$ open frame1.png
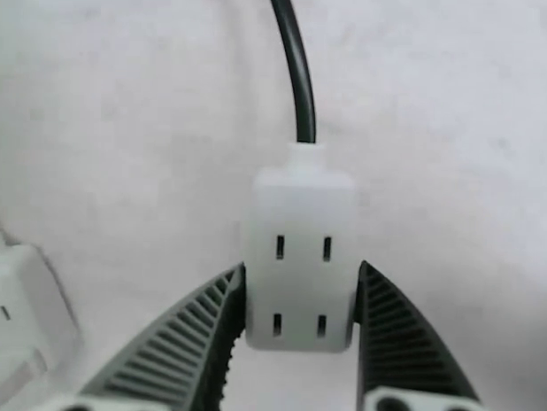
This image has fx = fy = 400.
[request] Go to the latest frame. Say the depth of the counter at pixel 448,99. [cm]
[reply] I'd say 13.1cm.
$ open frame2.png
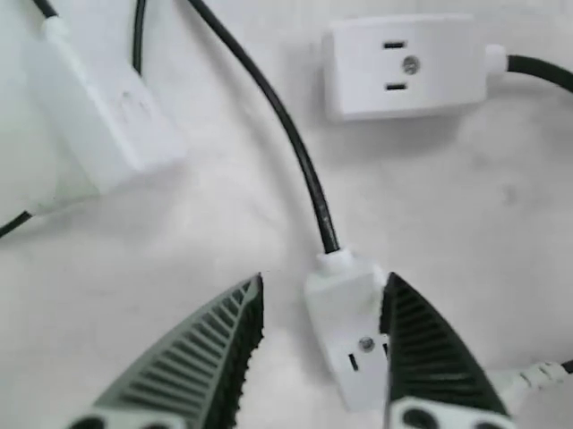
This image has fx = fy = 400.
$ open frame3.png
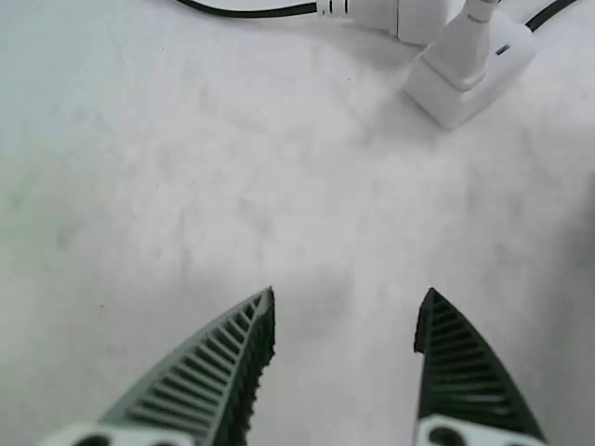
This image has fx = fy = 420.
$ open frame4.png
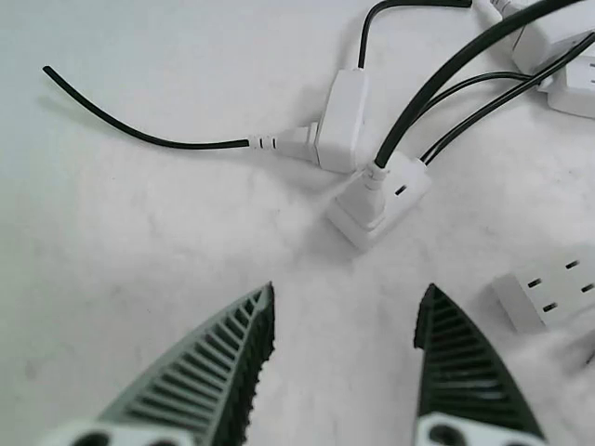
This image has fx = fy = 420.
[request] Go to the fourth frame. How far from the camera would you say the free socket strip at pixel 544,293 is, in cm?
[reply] It's about 19.0cm away.
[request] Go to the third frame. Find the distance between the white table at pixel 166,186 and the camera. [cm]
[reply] Close to 18.2cm.
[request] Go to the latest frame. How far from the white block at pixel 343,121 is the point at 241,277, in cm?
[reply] ~9.4cm
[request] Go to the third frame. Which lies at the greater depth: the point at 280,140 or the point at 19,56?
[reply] The more distant is the point at 19,56.
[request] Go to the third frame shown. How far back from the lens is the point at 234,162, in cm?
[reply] Looks like 18.4cm.
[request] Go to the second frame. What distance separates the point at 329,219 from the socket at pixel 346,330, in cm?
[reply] Best guess: 3.9cm.
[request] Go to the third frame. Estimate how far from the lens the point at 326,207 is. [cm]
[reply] Approximately 17.2cm.
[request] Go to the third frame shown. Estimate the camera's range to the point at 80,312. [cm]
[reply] 16.5cm.
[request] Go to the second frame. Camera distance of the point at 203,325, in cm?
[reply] 10.3cm.
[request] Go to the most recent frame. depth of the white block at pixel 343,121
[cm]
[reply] The white block at pixel 343,121 sits about 21.3cm away.
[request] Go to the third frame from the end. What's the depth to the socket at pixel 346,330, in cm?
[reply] 14.0cm from the camera.
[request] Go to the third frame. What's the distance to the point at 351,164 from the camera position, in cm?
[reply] It's 17.8cm away.
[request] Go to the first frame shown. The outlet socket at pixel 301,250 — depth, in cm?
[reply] Maybe 10.8cm.
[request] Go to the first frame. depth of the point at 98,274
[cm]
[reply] Looks like 16.2cm.
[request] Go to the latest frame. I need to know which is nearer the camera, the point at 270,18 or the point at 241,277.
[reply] The point at 241,277 is closest.
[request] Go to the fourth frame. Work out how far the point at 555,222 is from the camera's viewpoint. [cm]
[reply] 22.0cm.
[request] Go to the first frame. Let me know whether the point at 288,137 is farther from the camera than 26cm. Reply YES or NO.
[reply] NO.
